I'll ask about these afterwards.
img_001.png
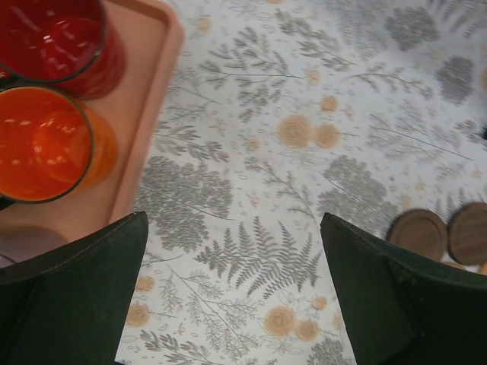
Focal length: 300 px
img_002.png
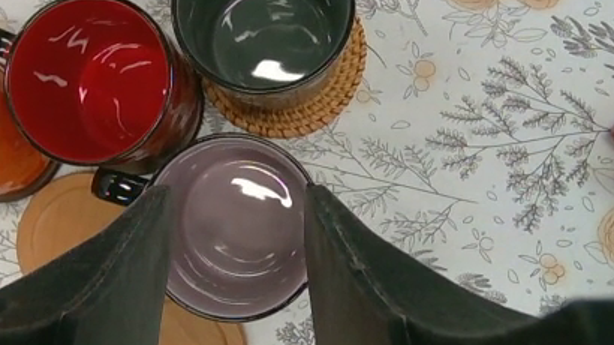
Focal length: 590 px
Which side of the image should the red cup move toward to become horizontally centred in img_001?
right
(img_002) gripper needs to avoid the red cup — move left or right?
right
